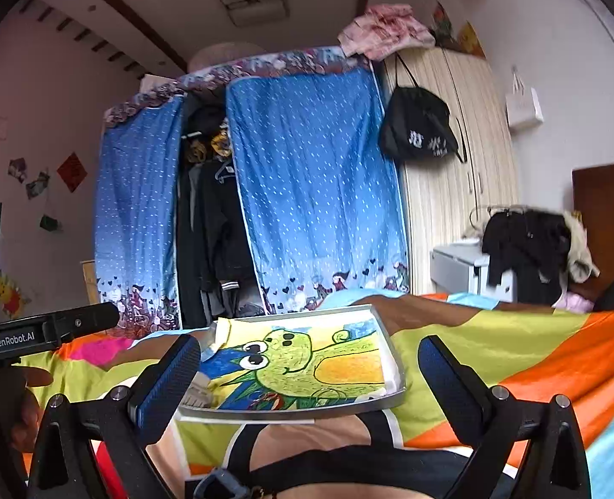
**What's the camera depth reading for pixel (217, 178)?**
115.6 centimeters

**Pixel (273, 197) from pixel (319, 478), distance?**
101.4 centimeters

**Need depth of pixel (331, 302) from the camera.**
69.5 centimeters

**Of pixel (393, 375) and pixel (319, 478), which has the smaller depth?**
pixel (319, 478)

